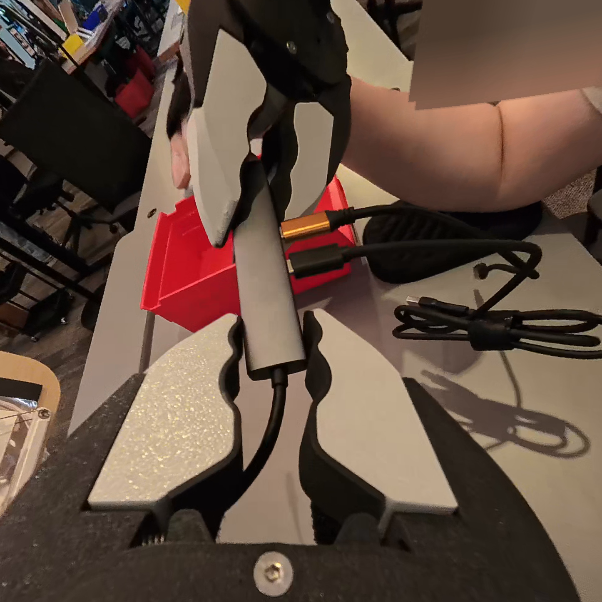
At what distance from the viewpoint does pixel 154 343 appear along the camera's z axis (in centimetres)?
56.4

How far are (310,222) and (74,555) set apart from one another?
13.6 cm

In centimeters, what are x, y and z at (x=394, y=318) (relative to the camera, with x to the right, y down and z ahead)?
(10.7, 2.4, 39.5)

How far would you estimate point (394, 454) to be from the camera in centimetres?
7.0

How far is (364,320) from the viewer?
411mm

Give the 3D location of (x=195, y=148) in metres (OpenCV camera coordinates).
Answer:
(-0.045, -0.064, 0.149)

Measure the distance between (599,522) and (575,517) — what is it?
1.3 centimetres

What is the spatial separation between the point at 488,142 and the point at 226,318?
0.340 meters

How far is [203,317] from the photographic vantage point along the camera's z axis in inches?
19.28

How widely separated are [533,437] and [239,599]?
12.49 inches

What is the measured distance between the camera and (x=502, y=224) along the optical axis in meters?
0.379

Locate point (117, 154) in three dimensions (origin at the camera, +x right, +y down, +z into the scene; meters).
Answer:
(-0.758, -0.589, 1.406)

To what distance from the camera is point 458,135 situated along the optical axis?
1.119 feet

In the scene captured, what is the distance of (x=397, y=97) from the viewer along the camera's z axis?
326 mm

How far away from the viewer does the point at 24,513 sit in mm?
53

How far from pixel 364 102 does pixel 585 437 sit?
1.060 feet

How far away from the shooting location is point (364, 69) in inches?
30.76
